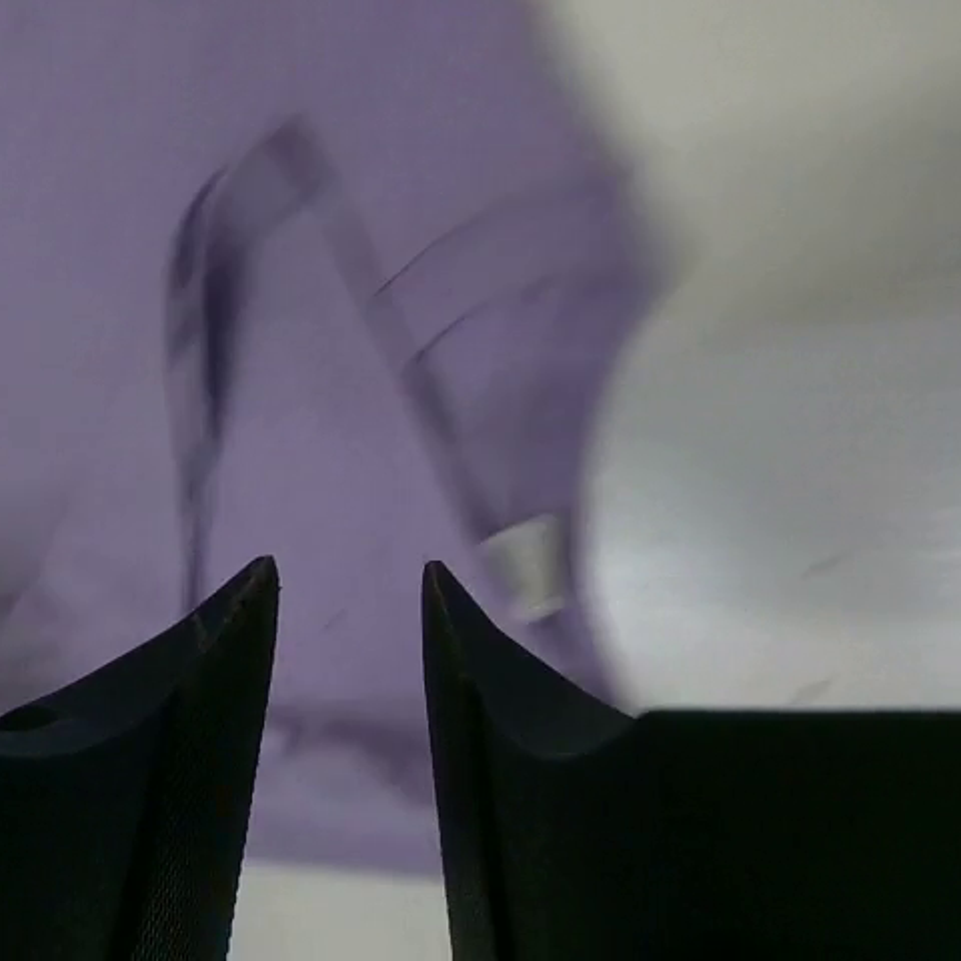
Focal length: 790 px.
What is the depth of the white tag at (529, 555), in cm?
22.2
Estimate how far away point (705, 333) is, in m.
0.172
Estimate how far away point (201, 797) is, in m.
0.088
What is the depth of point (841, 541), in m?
0.177
